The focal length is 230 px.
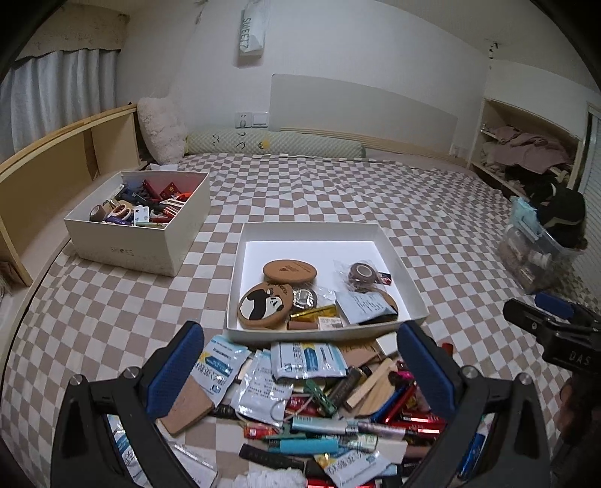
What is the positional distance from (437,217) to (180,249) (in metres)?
0.77

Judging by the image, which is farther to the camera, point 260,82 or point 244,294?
point 260,82

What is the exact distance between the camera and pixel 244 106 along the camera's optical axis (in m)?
0.96

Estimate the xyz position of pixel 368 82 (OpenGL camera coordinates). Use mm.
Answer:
(370, 921, -914)

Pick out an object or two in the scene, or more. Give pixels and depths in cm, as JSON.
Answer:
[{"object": "deeper white box", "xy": [124, 255], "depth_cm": 37.4}, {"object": "shallow white tray", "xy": [407, 291], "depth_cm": 39.6}]

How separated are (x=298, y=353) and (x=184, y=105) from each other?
49.06 inches

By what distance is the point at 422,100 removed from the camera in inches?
38.05

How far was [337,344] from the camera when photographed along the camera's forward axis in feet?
1.05

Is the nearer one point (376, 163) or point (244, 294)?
point (244, 294)

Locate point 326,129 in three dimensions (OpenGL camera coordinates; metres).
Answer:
(0.149, 0.681, -1.091)

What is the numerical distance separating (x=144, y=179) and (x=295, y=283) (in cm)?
52.2

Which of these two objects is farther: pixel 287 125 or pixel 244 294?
pixel 287 125

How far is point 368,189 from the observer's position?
2.594 feet

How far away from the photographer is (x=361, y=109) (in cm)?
102.0

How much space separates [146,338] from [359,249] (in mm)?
467

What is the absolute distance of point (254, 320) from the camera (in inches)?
13.13

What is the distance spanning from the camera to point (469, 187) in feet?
3.16

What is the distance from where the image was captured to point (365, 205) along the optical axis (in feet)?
2.23
